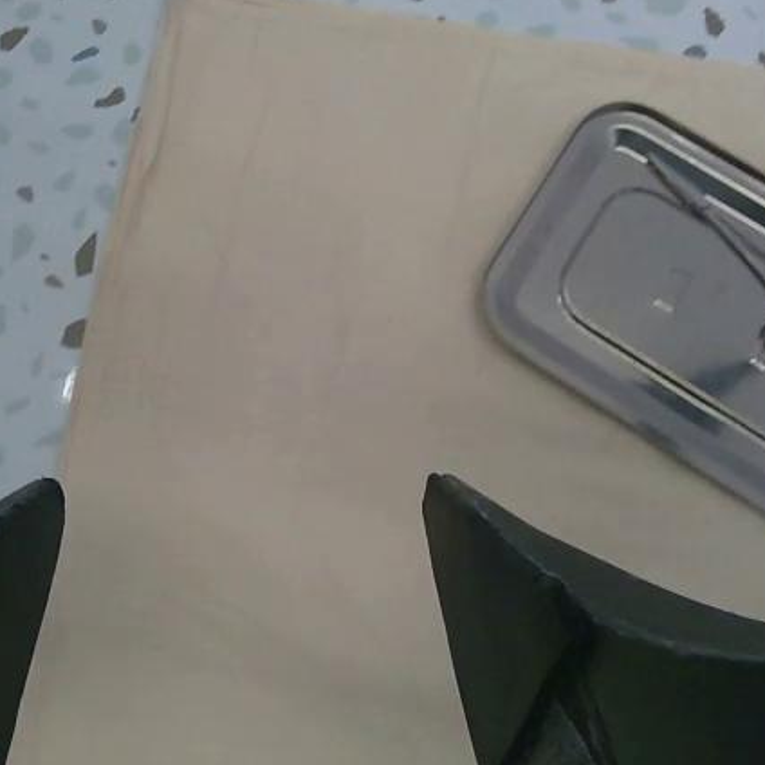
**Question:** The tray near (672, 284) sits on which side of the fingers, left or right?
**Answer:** I'd say right.

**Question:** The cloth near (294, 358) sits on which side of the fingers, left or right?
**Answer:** I'd say right.

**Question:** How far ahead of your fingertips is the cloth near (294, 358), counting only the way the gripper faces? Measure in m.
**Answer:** Approximately 0.176 m.

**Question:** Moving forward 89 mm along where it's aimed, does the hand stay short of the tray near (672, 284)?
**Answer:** yes

